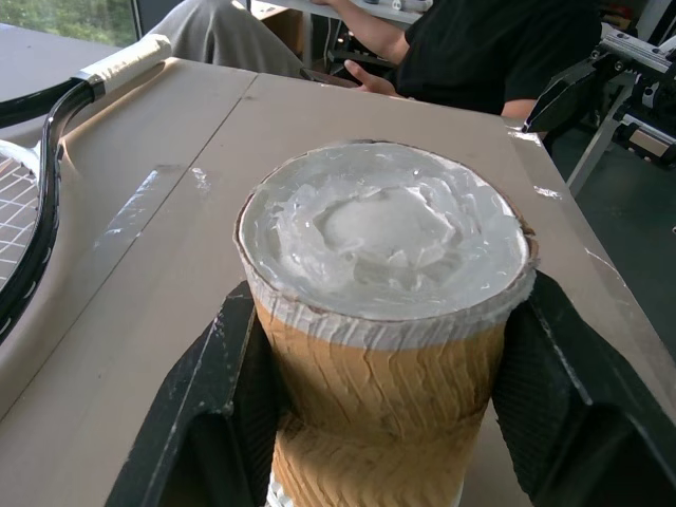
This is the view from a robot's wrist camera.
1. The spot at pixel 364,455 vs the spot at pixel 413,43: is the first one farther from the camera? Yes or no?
no
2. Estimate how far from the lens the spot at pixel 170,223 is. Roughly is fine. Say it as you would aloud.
thirty-one centimetres
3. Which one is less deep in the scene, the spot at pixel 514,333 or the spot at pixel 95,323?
the spot at pixel 514,333
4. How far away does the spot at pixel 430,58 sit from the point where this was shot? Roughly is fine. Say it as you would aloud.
eighty-nine centimetres
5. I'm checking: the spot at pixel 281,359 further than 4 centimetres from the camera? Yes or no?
yes
